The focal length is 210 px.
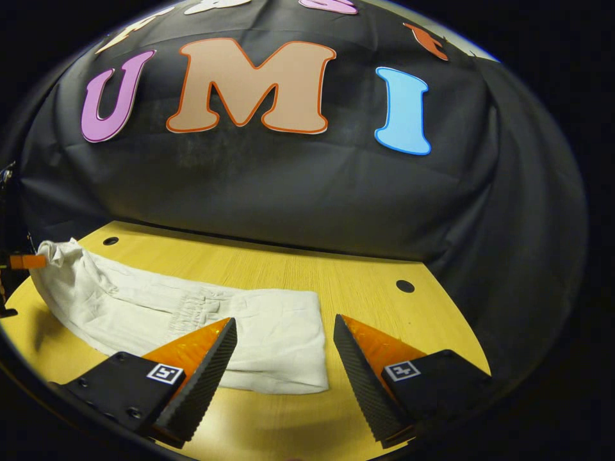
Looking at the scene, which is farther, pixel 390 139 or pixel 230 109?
pixel 390 139

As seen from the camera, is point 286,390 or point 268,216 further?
point 268,216

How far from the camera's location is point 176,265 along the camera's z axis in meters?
0.418

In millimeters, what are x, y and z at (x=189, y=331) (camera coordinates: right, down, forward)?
(-166, 166, 225)

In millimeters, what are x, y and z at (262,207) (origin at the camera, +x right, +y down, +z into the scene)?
(-114, -66, 508)

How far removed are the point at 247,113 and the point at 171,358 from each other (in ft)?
1.547

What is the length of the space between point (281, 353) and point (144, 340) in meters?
0.211

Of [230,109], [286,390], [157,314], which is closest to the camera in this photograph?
[286,390]

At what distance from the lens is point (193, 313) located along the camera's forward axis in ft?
0.844

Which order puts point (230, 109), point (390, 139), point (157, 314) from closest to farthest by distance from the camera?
point (157, 314) < point (230, 109) < point (390, 139)

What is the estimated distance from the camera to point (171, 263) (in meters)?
0.419

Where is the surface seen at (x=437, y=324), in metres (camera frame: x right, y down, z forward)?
(0.303, 0.234, 0.349)

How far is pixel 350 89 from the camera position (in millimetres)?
374

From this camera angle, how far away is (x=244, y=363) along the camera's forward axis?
201 millimetres

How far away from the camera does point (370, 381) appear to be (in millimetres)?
65

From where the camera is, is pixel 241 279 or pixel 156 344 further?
pixel 241 279

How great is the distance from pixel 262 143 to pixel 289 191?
0.475 feet

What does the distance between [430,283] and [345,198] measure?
37.9 cm

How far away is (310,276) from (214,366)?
0.411m

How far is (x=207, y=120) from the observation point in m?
0.345

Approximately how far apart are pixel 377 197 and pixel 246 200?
332 mm

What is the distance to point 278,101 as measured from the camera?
362 millimetres

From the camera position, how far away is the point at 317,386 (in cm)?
18.7
